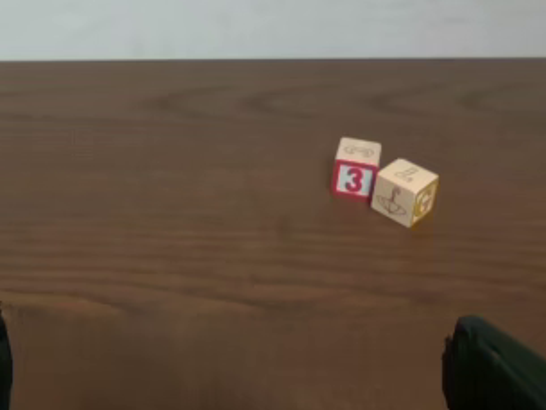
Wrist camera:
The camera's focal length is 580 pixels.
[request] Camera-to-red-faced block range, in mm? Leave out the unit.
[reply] 404
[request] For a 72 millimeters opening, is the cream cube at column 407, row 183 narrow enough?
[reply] yes
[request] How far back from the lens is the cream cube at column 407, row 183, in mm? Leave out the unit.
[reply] 374
